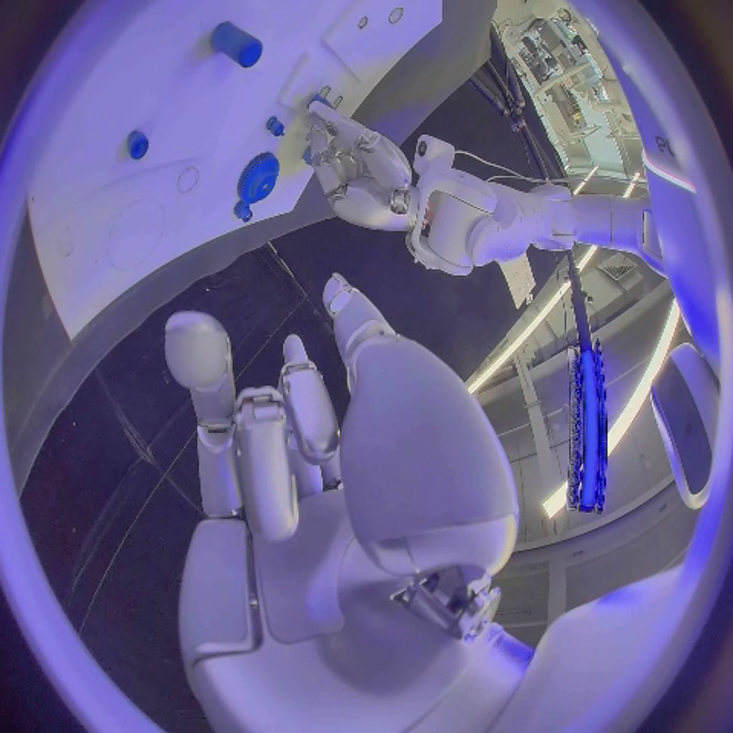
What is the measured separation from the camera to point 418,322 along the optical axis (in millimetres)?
1086

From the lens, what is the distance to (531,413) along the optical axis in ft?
6.742

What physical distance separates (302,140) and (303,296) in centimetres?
75.6

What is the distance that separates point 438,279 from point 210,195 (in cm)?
103.3

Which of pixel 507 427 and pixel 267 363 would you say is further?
pixel 507 427

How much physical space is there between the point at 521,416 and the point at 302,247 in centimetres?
311.3

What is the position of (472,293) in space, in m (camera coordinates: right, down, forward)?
(0.591, -0.327, 1.044)

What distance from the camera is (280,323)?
2.731 feet

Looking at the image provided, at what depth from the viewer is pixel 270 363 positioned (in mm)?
772

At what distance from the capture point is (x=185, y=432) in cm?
51.4

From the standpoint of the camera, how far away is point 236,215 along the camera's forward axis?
8.31 inches

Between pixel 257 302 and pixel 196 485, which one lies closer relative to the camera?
pixel 196 485

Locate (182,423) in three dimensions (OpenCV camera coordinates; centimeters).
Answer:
(-60.6, 15.2, 51.0)

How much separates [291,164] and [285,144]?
48 millimetres

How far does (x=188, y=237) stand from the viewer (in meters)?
0.168

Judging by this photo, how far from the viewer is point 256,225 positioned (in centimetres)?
29.4

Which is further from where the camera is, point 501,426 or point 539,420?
point 501,426

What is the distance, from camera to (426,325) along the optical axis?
3.590 ft

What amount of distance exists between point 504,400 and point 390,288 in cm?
270.0

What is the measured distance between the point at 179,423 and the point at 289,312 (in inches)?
22.61

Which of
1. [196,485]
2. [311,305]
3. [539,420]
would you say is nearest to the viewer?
[196,485]

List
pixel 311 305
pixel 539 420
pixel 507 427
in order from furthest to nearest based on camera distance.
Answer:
pixel 507 427, pixel 539 420, pixel 311 305

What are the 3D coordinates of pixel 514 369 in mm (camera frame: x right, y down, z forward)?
(2222, 38, 2641)
